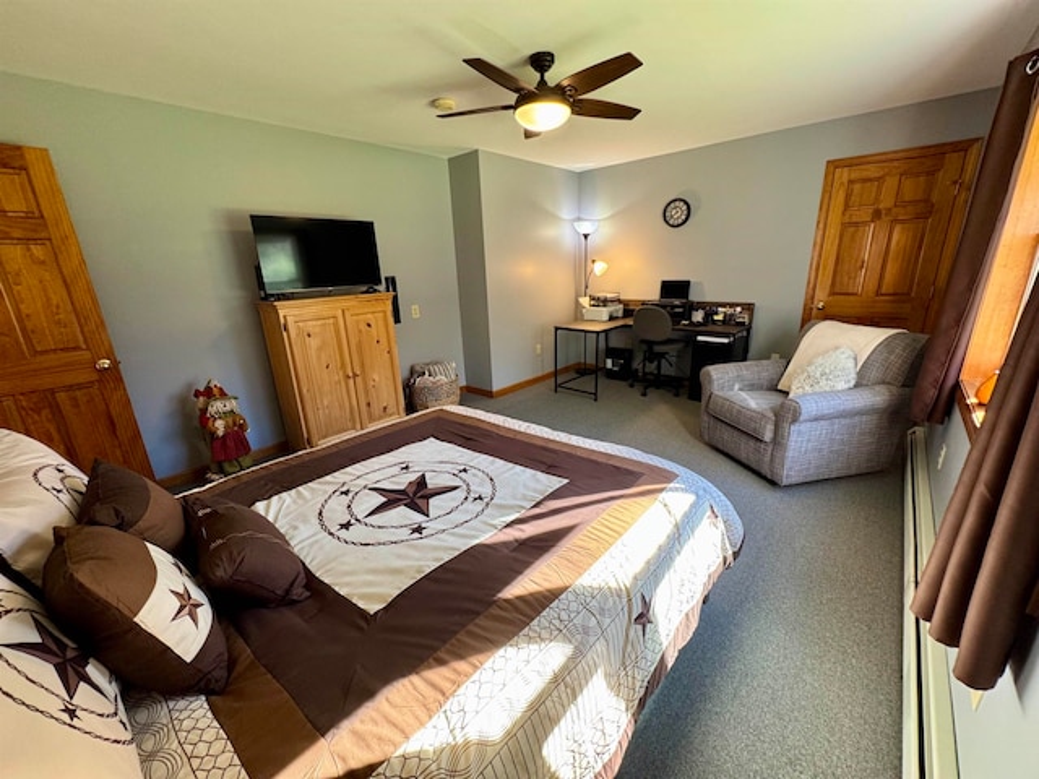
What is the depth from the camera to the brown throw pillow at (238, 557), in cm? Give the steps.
Edge pixels: (194, 561), (302, 561)
True span across the view ≈ 26.3 cm
Span in the image = 302 - 194 = 108 px
Focal length ≈ 410 px
Depth = focal length × true span / span in the image = 410 × 26.3 / 108 = 99.8 cm
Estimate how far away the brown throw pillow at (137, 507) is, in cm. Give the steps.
Edge pixels: (83, 495), (185, 529)
True span across the view ≈ 26.7 cm
Span in the image = √((185 - 83)² + (529 - 495)²) = 108 px
Depth = focal length × true span / span in the image = 410 × 26.7 / 108 = 101.4 cm
